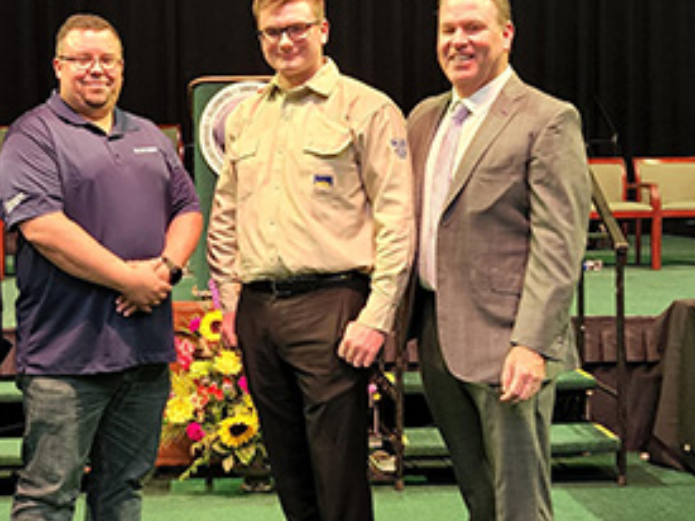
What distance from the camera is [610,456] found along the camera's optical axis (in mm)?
4791

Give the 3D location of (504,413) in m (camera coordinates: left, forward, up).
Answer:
(-0.31, 2.46, -0.31)

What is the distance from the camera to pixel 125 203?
264 centimetres

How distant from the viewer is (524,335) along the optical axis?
238cm

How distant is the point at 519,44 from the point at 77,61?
7942 millimetres

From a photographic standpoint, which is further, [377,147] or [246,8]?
[246,8]

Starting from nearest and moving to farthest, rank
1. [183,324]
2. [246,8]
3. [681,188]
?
[183,324] → [681,188] → [246,8]

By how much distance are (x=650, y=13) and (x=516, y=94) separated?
8.43 meters

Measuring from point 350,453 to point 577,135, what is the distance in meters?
0.82

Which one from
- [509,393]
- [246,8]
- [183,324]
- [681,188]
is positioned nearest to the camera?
[509,393]

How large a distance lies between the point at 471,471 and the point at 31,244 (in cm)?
109

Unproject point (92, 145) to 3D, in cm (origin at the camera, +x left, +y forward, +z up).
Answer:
(56, 261, 25)

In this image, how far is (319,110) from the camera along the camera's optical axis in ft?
8.50

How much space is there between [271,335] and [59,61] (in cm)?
77

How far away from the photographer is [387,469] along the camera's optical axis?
4.38m

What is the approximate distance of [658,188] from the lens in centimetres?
769

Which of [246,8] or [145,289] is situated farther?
[246,8]

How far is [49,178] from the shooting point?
255cm

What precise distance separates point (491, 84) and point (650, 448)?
2.70m

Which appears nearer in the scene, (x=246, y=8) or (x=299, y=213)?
(x=299, y=213)

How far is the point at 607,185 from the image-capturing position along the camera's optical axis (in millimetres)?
7861

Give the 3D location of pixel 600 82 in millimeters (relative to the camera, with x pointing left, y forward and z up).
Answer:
(-2121, 10403, 1505)

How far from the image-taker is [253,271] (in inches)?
103
